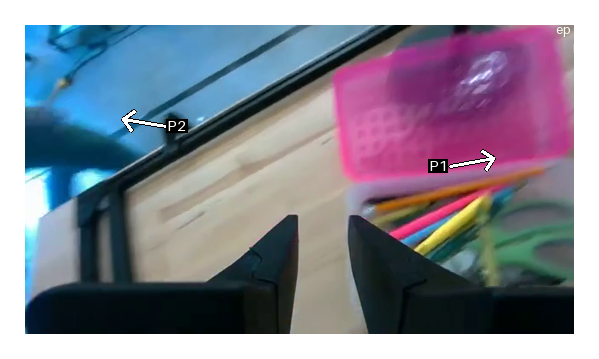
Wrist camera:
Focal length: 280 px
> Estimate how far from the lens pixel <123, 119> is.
Approx. 205.5 cm.
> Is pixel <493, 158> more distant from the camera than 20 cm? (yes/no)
Yes.
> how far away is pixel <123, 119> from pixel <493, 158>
Approx. 237.8 cm.
